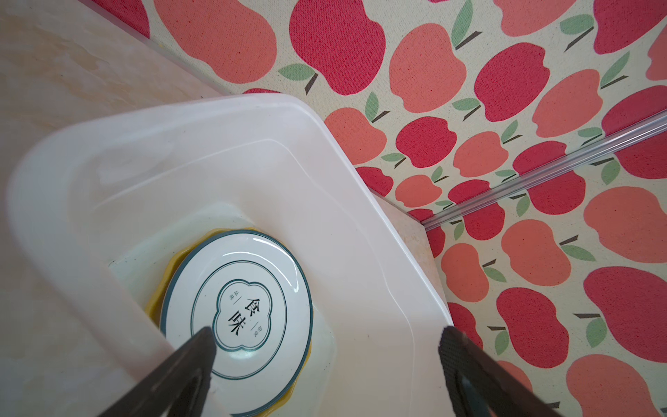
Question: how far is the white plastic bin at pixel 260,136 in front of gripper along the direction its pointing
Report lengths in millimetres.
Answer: 179 mm.

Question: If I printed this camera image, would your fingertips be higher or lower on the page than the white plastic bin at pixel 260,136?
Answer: Lower.

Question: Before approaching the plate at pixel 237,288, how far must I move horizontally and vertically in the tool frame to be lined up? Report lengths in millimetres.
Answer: Left: 106 mm and down: 116 mm.

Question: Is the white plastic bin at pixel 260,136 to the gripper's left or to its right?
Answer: Left.

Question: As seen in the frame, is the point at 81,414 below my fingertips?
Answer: Yes.

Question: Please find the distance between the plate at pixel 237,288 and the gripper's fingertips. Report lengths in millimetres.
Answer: 209 mm.

